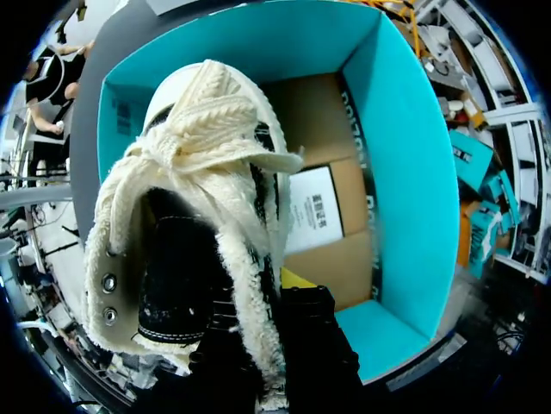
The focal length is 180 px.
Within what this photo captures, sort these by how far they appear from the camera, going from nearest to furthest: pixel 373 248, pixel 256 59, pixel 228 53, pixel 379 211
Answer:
pixel 228 53 → pixel 256 59 → pixel 379 211 → pixel 373 248

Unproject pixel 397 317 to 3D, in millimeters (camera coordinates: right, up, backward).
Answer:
(188, -175, -194)

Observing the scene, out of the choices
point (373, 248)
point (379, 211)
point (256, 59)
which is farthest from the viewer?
point (373, 248)

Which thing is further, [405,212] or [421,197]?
[405,212]

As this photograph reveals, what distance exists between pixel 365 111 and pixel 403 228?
15.0cm

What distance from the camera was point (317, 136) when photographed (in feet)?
0.78

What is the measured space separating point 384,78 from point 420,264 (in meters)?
0.21

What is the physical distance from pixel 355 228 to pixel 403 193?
0.328 ft

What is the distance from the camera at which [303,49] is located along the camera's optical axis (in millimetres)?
152

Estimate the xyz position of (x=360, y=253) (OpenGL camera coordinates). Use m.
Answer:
(0.132, -0.075, -0.255)

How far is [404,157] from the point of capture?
0.499 feet

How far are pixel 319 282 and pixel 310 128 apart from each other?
229 millimetres

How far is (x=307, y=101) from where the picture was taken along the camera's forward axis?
0.753 ft

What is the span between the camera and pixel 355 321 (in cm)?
23.1

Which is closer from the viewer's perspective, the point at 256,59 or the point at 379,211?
the point at 256,59

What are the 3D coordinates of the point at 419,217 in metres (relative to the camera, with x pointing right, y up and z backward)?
(0.152, -0.014, -0.148)

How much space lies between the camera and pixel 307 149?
24.1cm

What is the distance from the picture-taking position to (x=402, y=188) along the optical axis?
16.7 cm

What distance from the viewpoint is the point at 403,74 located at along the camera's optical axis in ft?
0.35

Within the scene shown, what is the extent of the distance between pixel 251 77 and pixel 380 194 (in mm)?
228

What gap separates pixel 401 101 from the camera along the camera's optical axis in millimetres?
126

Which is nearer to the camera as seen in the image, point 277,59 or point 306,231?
point 277,59

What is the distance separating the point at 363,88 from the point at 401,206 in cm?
15.0
